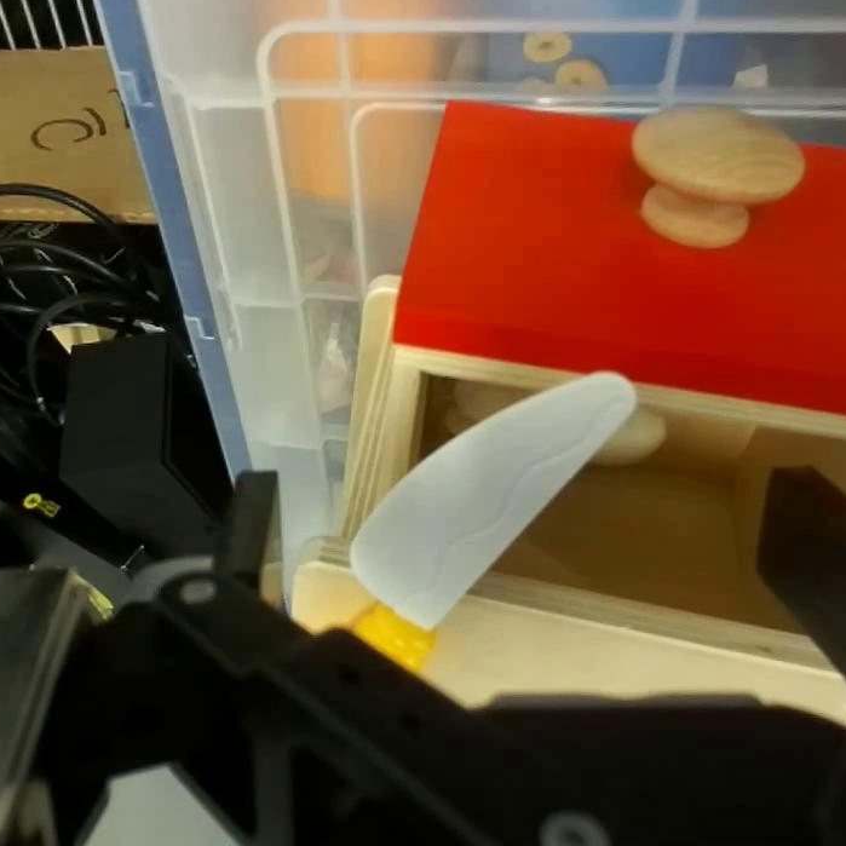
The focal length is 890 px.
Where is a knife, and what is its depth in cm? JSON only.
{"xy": [488, 496], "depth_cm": 16.8}
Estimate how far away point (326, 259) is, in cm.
28.3
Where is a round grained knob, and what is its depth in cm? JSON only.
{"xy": [713, 156], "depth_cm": 16.9}
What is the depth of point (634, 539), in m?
0.259
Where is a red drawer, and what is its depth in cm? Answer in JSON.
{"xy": [587, 278], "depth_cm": 17.3}
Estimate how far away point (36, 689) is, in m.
0.094
